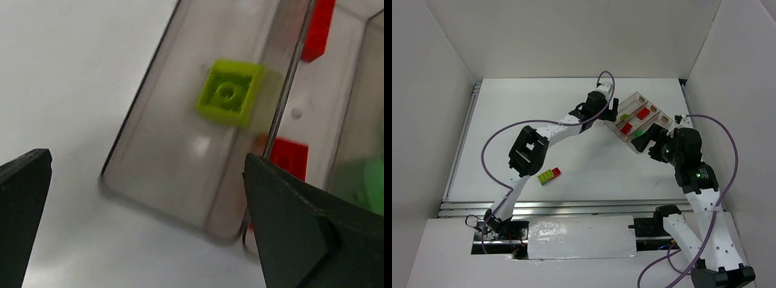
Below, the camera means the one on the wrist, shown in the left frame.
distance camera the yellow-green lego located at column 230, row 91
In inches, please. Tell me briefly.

Depth: 10 inches.

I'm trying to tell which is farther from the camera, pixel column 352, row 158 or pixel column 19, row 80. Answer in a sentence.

My answer is pixel column 352, row 158.

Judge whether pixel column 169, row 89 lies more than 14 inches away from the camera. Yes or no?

No.

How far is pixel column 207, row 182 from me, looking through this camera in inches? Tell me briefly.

About 10 inches from the camera.

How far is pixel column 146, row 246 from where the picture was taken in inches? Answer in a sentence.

The camera is 9 inches from pixel column 146, row 246.

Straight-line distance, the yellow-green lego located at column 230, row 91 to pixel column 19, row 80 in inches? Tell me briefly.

Straight line: 6 inches.

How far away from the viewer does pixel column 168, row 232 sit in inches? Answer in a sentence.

That's 9 inches.

